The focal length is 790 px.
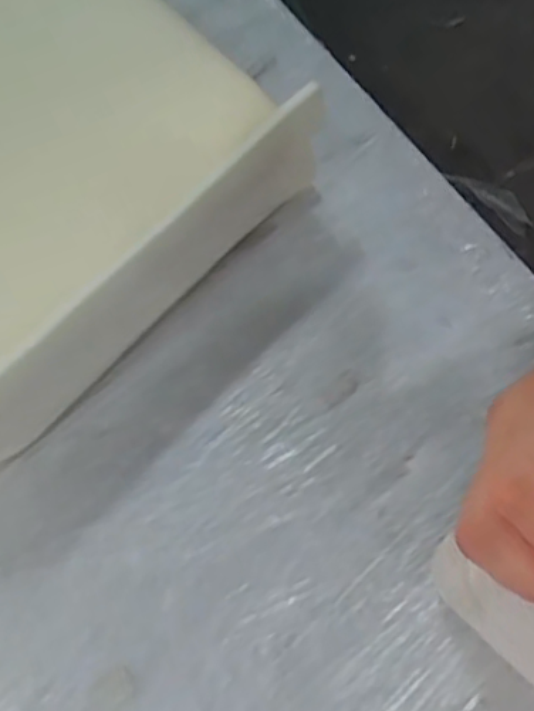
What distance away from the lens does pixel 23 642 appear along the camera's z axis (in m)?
0.676

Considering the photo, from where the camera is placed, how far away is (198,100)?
0.665 metres

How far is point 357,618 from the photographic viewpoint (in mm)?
664

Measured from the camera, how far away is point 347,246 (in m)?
0.763

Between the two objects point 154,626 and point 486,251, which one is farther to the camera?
point 486,251

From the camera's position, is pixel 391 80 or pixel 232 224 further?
pixel 391 80

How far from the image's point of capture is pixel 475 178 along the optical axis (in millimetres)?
1473

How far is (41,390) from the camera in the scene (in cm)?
63.9

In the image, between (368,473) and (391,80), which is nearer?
(368,473)

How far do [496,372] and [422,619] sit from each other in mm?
227

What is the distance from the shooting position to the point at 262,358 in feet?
2.403

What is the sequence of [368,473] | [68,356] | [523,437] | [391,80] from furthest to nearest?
[391,80] > [368,473] > [68,356] > [523,437]

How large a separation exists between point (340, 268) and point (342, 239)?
0.034m

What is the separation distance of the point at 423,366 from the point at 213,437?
20.2 cm

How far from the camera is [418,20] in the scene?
1.676m

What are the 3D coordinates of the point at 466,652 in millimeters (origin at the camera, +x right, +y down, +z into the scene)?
(164, 243, 653)

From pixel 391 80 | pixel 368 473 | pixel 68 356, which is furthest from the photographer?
pixel 391 80

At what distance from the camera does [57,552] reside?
0.695m

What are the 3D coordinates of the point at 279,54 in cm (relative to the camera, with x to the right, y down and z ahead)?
(1.3, -31.9, 82.7)

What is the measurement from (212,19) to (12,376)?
46.8 centimetres

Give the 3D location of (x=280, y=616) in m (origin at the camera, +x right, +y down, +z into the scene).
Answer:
(0.012, 0.214, 0.666)

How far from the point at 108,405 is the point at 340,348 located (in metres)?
0.215

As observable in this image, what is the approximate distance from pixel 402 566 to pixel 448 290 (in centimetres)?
25.9
